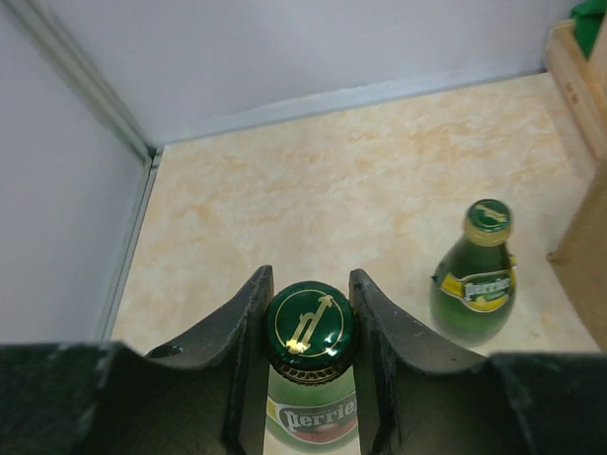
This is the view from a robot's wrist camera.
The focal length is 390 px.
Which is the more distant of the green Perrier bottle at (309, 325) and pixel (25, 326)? Pixel (25, 326), I'd say.
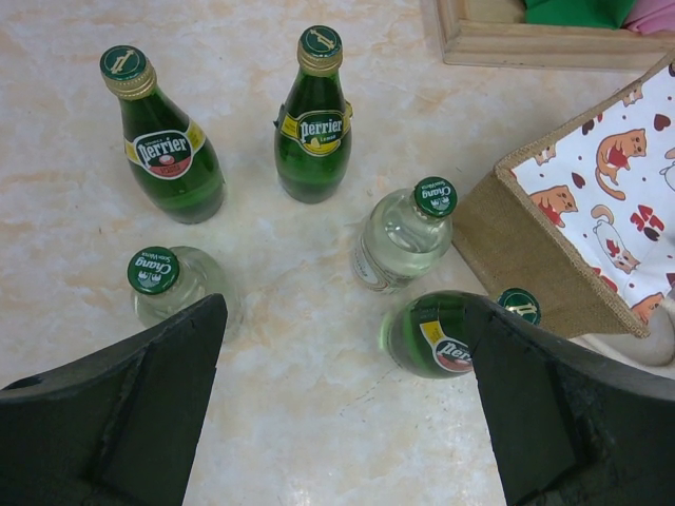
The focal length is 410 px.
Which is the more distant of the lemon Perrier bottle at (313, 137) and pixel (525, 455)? The lemon Perrier bottle at (313, 137), I'd say.
